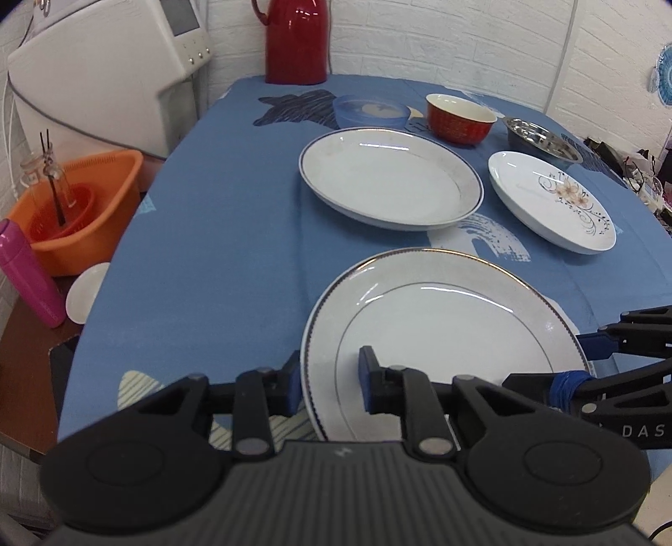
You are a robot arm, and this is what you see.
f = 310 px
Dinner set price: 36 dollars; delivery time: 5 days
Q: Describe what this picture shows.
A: A black gripper is at a table with a blue printed cloth, where white plates, bowls and a tall red jug are set out.
Q: Which one is more distant from the lens: the surface at (x=472, y=242) or the surface at (x=285, y=436)?
A: The surface at (x=472, y=242)
Q: In terms of distance to the camera, which is greater: the spot @ (x=441, y=328) or the surface at (x=174, y=120)?
A: The surface at (x=174, y=120)
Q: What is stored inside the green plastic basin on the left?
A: The basin is orange, not green.
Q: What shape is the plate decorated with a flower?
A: The plate with the flower is oval in appearance, with a smooth curved edge.
Q: depth of the surface at (x=193, y=420)
Give it in centimetres.
A: 6.8 centimetres
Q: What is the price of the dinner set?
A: The dinner set costs 36 dollars.
Q: Depth reading at the surface at (x=380, y=318)? Give it in centimetres.
A: 18.8 centimetres
